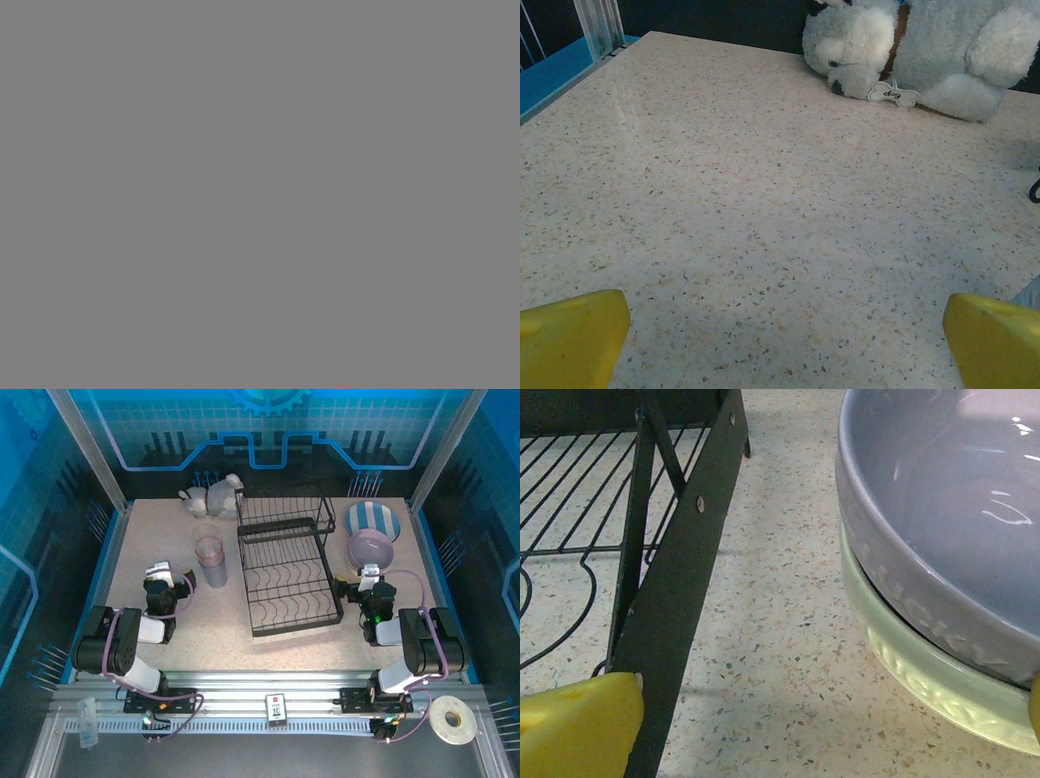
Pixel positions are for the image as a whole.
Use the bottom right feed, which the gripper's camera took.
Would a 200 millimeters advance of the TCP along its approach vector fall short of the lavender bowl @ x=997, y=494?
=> no
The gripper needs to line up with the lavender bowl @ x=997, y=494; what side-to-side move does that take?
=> Estimate: 7.8 centimeters to the right.
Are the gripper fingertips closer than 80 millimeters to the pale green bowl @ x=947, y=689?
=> yes
